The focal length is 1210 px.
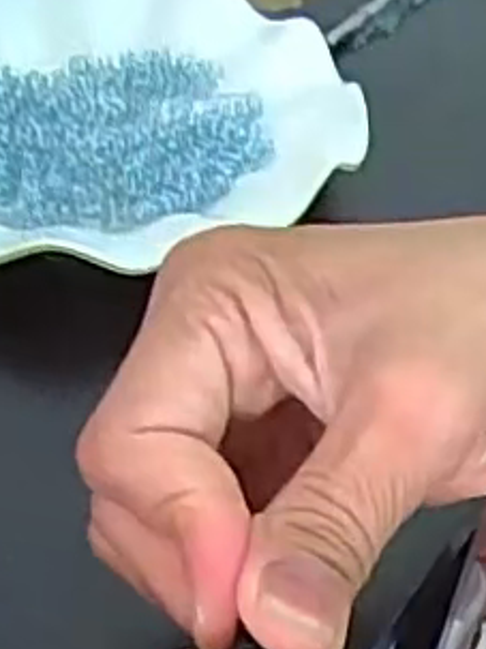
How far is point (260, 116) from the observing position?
0.42m

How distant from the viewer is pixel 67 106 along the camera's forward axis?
0.42 meters

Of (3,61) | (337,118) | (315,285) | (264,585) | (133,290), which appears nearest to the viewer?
(264,585)

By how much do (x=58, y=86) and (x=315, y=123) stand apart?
0.09 meters

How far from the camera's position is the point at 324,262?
0.23 metres

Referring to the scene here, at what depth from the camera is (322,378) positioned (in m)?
0.22

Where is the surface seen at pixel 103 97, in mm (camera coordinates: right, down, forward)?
(-48, -78, 435)

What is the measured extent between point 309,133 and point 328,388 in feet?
0.66

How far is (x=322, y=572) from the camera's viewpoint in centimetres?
20.2

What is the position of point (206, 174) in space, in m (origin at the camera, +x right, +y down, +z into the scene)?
(-0.011, -0.047, 0.392)

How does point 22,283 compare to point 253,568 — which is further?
point 22,283

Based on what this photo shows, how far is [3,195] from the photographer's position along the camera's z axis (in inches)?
14.94

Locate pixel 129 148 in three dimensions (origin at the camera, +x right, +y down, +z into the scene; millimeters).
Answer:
(-36, -56, 400)

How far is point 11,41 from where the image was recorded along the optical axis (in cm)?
46.1

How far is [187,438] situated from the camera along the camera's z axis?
8.44 inches

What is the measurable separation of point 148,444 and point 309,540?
0.108 feet

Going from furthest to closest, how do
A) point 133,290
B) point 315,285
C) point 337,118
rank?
point 337,118 → point 133,290 → point 315,285

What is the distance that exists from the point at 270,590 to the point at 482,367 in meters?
0.06

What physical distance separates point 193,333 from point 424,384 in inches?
1.75

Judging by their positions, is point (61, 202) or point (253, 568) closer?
point (253, 568)

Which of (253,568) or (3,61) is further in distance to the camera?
(3,61)

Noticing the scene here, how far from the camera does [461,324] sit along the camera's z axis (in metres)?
0.21

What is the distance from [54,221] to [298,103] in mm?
102
